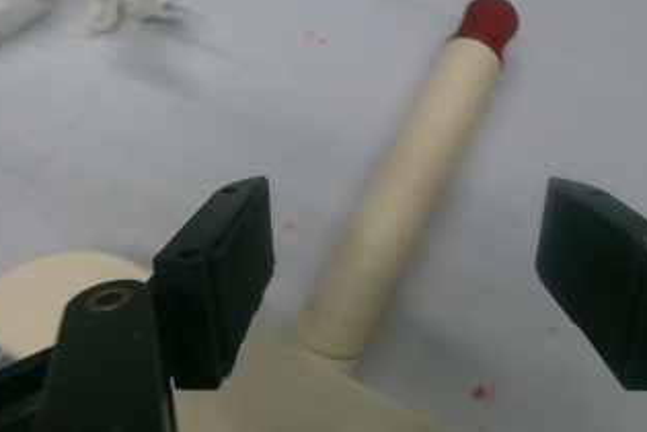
Grasp planning: width of the handle at (420,196)?
about 0.024 m
What's the depth of the handle at (420,196) in this frame?
about 0.153 m
